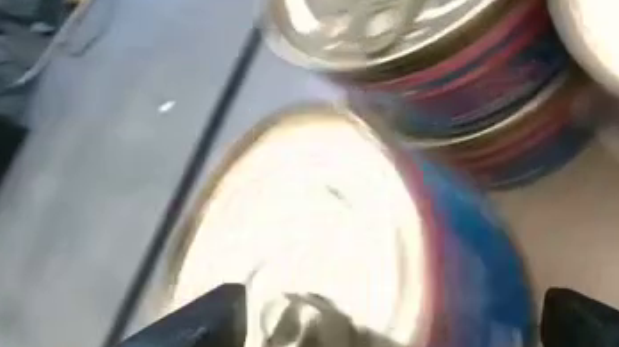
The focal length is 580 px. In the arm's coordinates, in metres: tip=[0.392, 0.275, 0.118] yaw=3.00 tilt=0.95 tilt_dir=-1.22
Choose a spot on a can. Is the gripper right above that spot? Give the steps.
Can: at (356, 314)
Where the gripper would land: (396, 312)
Offset right in the image: about -0.006 m
Offset up in the image: about -0.001 m
Image right, in the arm's axes = (cos(yaw), sin(yaw)) = (cos(3.00), sin(3.00)) = (-0.990, 0.141)
Image up, in the arm's axes = (-sin(yaw), cos(yaw)) = (-0.141, -0.990)
Move = offset right * image right + offset up * image up = -0.006 * (-0.990, 0.141) + (-0.001) * (-0.141, -0.990) = (0.006, 0.000) m
Target = tip + move = (0.392, 0.275) + (0.006, 0.000) = (0.398, 0.275) m
Distance to move = sqrt(0.006^2 + 0.000^2) = 0.006 m
Lined up (within 0.02 m)? 0.006 < 0.02, so yes
